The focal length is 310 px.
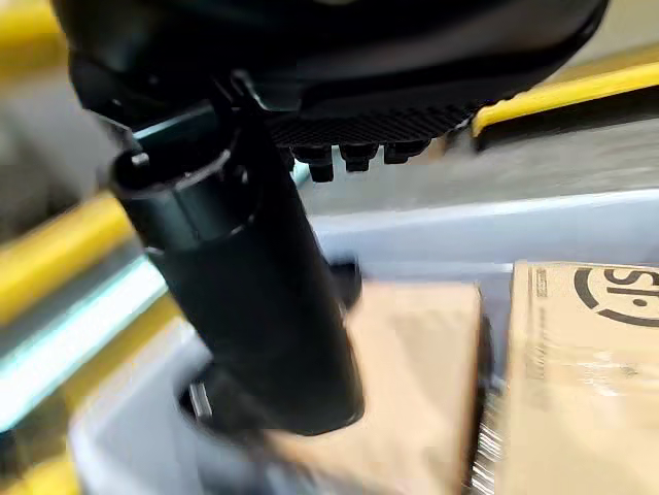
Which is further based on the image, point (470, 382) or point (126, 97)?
point (470, 382)

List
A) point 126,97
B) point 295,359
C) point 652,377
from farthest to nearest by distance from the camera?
point 652,377
point 295,359
point 126,97

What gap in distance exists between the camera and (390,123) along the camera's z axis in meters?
0.062

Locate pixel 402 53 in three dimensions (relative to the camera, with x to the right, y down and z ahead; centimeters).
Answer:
(1.0, -2.9, 4.5)

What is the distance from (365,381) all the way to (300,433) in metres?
0.271

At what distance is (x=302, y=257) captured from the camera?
65 millimetres

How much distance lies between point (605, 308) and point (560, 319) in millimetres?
36

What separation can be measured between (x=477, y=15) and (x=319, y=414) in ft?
0.280

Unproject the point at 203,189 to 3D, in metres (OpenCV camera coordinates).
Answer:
(-0.021, -0.011, 0.050)

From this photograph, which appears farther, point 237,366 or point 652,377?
point 652,377

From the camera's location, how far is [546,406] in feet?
0.780

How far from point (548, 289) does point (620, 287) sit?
0.179ft

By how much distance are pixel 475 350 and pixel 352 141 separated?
0.322 meters

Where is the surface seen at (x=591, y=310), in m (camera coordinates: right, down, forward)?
(0.232, 0.049, 0.276)

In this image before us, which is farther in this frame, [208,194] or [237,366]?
[237,366]

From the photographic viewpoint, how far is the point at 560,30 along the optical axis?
0.145ft

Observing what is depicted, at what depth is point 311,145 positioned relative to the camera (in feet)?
0.234

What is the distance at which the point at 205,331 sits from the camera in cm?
6.7

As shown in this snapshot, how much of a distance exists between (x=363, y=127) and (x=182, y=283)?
4.7 centimetres

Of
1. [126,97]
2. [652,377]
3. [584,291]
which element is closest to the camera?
[126,97]

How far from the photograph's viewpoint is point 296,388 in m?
0.075

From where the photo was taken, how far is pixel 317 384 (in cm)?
7.5

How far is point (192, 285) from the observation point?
59 mm
